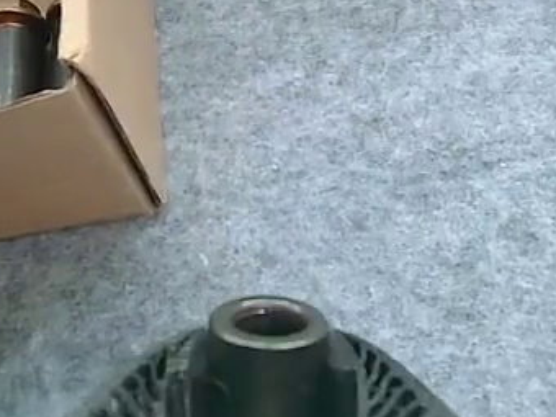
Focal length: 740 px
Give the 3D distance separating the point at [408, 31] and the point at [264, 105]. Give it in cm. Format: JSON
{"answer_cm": 5.3}
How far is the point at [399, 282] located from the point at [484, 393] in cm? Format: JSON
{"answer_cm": 3.6}
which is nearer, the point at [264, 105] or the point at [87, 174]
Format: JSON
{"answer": "point at [87, 174]"}
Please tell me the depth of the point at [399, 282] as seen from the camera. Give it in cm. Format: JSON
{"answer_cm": 19.5}
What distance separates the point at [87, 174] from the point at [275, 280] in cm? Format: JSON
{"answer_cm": 5.6}
